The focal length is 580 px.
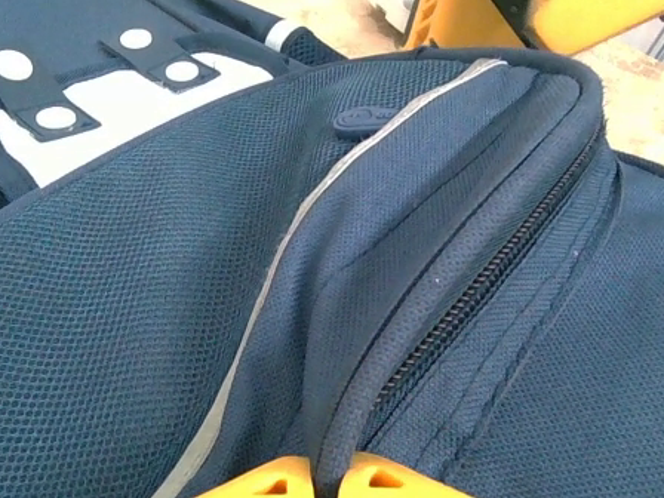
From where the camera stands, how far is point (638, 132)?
482mm

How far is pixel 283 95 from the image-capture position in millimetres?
194

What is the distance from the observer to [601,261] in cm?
13.1

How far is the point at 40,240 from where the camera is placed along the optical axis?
0.158 metres

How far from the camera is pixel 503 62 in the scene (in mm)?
148

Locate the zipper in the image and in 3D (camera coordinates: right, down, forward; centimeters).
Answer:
(488, 288), at (2.9, 0.7, 10.9)

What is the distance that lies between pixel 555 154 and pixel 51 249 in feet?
0.425

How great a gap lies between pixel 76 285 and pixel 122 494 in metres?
0.057

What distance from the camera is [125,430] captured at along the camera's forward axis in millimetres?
132

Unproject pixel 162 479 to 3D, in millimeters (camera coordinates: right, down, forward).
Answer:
(-38, 52, 128)

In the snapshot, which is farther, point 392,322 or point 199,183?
point 199,183

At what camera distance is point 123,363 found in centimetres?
14.2

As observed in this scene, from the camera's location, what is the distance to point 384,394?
9.4cm

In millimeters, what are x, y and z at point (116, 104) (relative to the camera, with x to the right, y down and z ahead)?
(-88, -59, 237)

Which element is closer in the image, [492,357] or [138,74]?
[492,357]

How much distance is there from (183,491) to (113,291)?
58 mm

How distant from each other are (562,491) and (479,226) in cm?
5.0

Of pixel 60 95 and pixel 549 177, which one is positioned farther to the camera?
pixel 60 95
